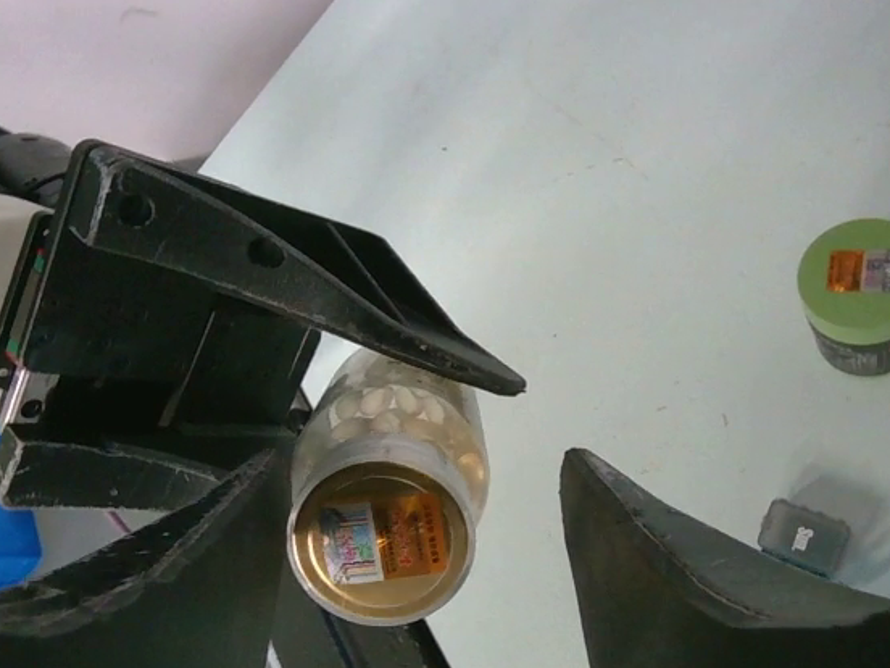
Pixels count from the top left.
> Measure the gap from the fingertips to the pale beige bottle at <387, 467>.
12 mm.
